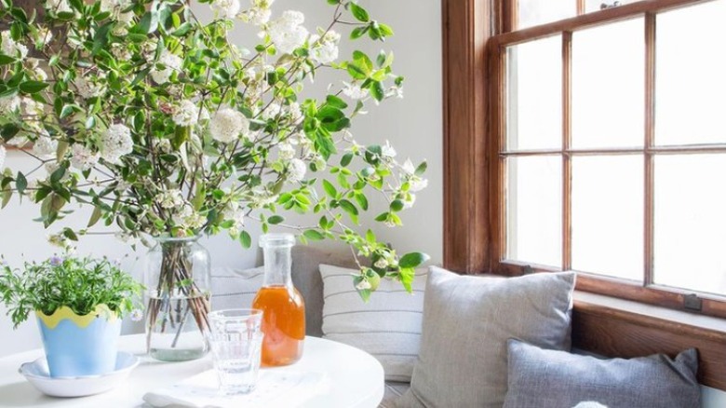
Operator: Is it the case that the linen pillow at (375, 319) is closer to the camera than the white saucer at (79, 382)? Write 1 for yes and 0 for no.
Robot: 0
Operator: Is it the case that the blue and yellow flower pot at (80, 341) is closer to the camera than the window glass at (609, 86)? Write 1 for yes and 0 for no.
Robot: 1
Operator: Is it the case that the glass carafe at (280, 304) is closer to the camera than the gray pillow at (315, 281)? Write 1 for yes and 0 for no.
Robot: 1
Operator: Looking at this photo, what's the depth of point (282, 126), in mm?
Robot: 2066
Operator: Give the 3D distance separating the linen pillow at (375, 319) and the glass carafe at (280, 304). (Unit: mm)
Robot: 806
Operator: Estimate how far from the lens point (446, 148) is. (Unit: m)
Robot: 3.016
